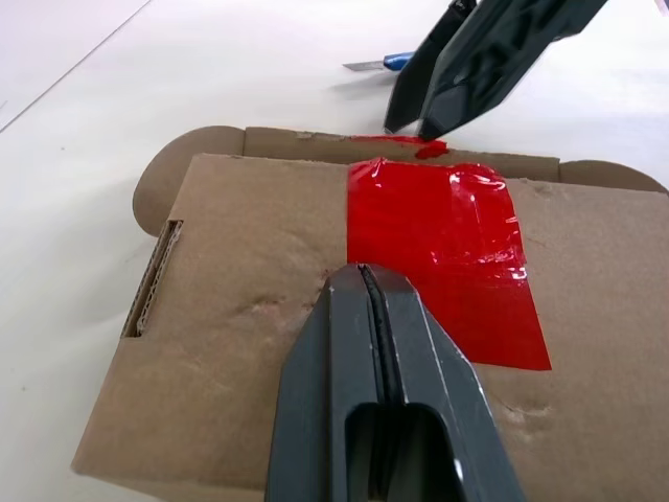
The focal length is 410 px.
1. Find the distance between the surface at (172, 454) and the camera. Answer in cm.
8.0cm
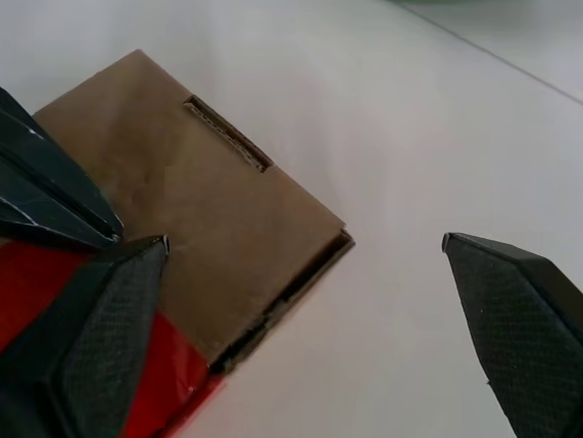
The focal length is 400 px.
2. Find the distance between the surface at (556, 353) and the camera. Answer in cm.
6.2cm
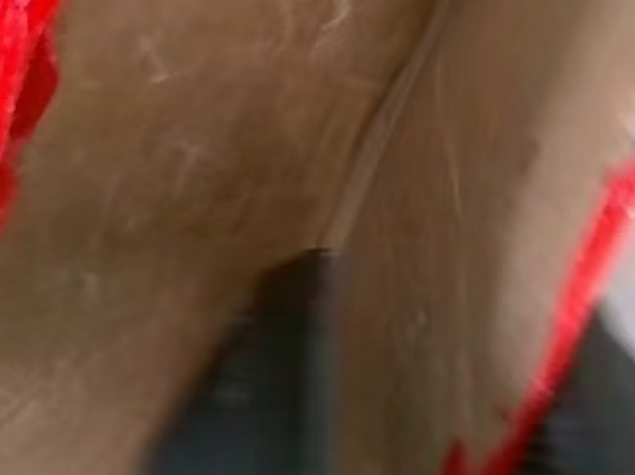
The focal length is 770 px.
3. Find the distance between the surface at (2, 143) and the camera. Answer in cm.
6.5cm
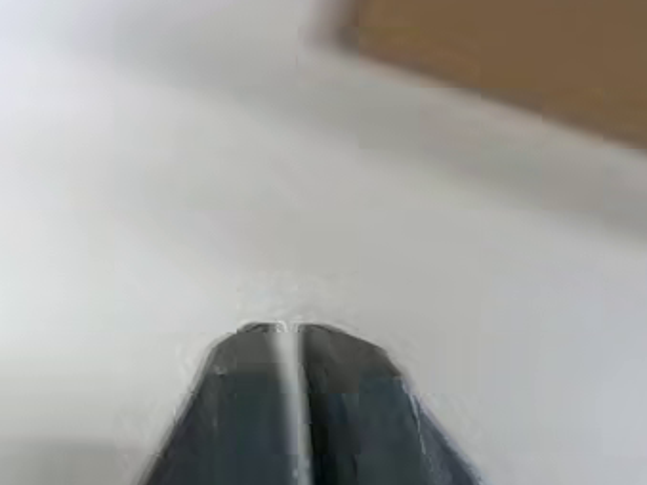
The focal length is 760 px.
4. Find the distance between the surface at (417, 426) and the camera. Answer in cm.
7.2cm
